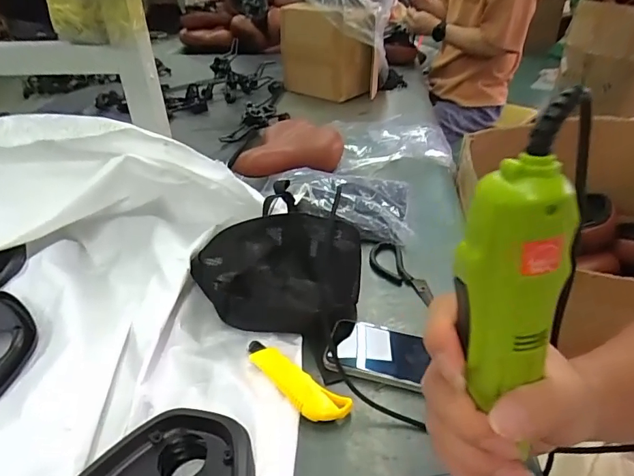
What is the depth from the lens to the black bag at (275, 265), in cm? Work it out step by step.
Edges: (191, 259), (361, 258)
Real size parallel to the image plane ~ 22.4 cm
Apparent size = sqrt((361 - 191)**2 + (259 - 258)**2) = 170 px
Focal length ~ 450 px
Depth = focal length * real size / apparent size = 450 * 22.4 / 170 = 59.3 cm
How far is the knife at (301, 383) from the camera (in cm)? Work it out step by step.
Edges: (248, 348), (348, 415)
Real size parallel to the image plane ~ 13.6 cm
Apparent size = sqrt((348 - 248)**2 + (415 - 348)**2) = 120 px
Depth = focal length * real size / apparent size = 450 * 13.6 / 120 = 51.0 cm
